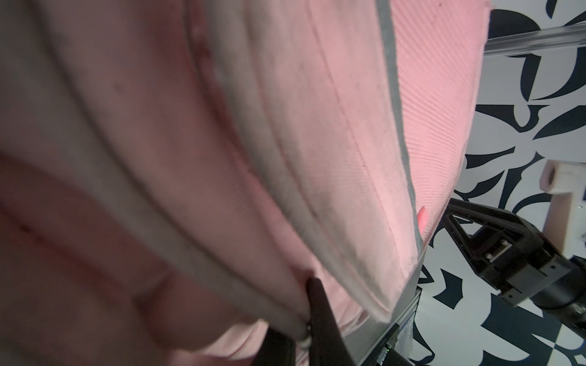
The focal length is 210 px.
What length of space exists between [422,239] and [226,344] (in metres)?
0.16

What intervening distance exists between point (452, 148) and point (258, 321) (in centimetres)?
17.8

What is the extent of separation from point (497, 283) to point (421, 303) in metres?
0.61

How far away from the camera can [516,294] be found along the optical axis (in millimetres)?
197

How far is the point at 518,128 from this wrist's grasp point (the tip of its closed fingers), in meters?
0.77

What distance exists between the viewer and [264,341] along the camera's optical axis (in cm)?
6.1

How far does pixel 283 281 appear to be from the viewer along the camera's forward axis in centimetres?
8.4

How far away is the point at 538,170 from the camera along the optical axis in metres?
0.53

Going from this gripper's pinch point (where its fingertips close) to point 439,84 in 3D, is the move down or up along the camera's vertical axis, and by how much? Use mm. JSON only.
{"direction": "up", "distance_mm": 93}

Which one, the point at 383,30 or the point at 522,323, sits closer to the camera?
the point at 383,30

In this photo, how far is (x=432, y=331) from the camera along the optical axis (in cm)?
67.3

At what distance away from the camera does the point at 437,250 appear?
67.1 centimetres

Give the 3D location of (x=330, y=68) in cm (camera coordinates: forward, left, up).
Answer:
(5.3, -0.8, 2.6)

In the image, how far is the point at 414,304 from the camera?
2.191 ft

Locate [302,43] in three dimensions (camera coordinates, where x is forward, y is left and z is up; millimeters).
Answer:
(47, -1, 28)

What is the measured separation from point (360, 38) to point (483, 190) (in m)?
0.76

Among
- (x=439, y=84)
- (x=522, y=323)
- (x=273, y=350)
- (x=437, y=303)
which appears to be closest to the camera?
(x=273, y=350)

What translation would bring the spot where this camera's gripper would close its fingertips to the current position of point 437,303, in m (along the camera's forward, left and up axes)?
(0.571, -0.450, -0.339)

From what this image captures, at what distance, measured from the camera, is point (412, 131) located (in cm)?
9.8

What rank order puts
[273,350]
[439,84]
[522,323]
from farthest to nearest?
[522,323] > [439,84] > [273,350]

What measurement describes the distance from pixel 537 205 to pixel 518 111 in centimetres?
23.7

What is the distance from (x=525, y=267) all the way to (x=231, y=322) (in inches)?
10.28

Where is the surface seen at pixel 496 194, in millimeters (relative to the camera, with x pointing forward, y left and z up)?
(580, -560, -49)

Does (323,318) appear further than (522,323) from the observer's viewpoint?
No

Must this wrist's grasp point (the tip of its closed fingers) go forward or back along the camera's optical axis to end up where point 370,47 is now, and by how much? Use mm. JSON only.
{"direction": "back", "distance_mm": 35}

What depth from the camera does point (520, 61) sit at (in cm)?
55.4
